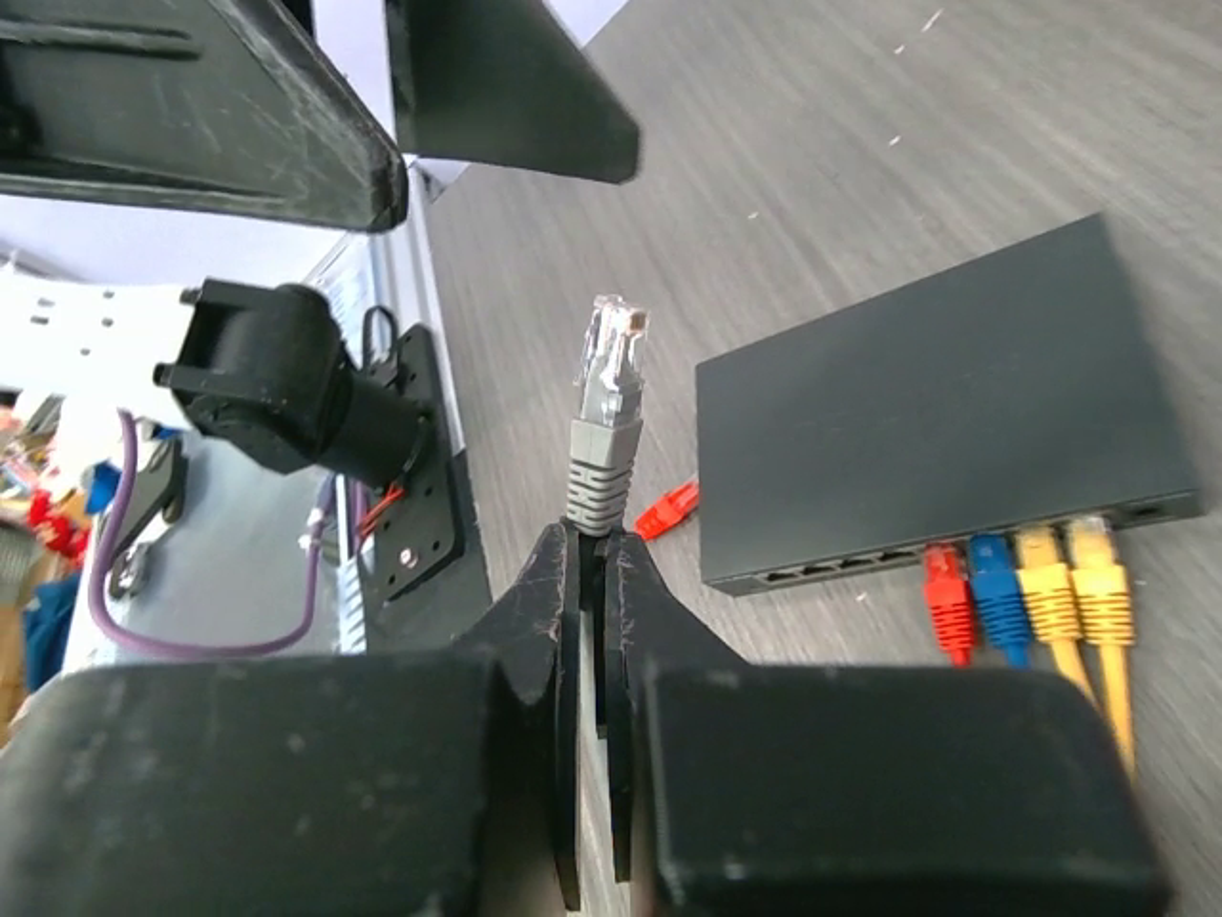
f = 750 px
<question>Let me know the length of the plug seen at (610, 383). In centimeters, please.</question>
<answer>approximately 4.3cm</answer>
<question>Looking at this photo, what's the depth of the plug seen at (610, 383)? In centimeters, please.</question>
<answer>approximately 13.6cm</answer>
<question>the plug seen at (610, 383) how wide
In centimeters, please.</question>
<answer>approximately 1.2cm</answer>
